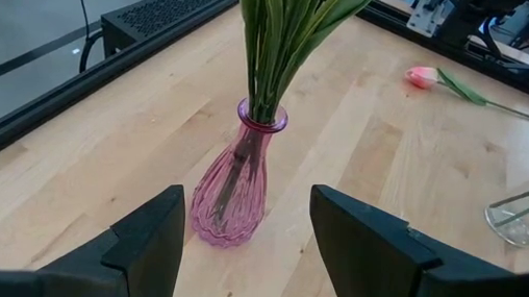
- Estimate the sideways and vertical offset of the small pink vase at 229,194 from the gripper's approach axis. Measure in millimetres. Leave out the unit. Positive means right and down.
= (-1, 79)
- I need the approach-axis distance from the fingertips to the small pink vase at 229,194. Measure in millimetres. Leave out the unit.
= 157
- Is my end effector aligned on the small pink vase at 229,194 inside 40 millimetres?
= No
